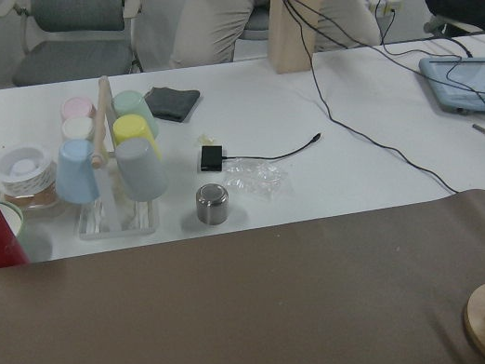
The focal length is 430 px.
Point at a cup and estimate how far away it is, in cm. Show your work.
Position in the image: (76, 182)
Opposite edges: (71, 139), (79, 203)
Apparent size = sqrt((79 - 71)^2 + (203 - 139)^2) = 64 px
True size: about 9.7 cm
Distance from the camera = focal length * true size / apparent size = 430 * 9.7 / 64 = 65.2 cm
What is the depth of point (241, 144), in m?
0.913
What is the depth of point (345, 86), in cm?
108.2
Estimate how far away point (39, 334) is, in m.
0.507
